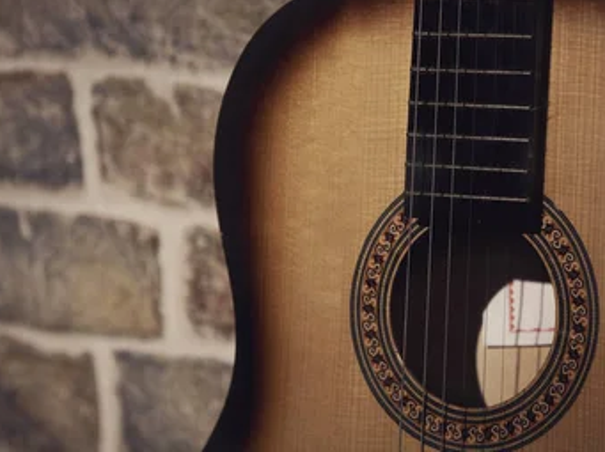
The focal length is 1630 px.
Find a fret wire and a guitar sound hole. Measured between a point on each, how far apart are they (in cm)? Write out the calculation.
Fret wire: pixel (469, 105), depth ≈ 73.8 cm
Guitar sound hole: pixel (472, 319), depth ≈ 77.1 cm
Difference in the image plane ≈ 10.2 cm
Depth difference = 77.1 - 73.8 = 3.3 cm
Distance = √(difference in the image plane² + depth difference²) = √(10.2² + 3.3²) = 10.7 cm
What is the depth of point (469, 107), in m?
0.738
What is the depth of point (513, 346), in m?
0.769
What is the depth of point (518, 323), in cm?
77.0
